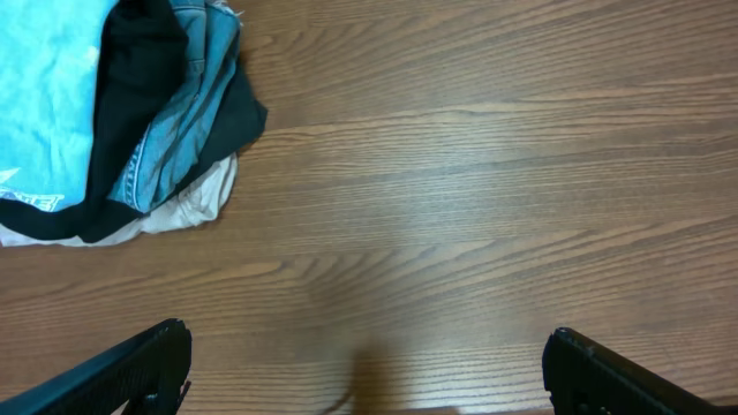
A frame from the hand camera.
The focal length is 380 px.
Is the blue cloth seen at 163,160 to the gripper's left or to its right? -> The answer is left.
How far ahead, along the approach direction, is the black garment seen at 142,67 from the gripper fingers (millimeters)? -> Still 245 mm.
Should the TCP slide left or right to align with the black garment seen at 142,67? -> From what I can see, left.
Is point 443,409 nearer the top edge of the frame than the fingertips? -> No.
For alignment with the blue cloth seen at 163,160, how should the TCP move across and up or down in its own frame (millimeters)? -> It's 201 mm left and 45 mm down.
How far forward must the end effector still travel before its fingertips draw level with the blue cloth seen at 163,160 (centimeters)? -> Still 27.4 cm.
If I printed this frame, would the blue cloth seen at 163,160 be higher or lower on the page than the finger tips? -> The blue cloth seen at 163,160 is higher in the frame.
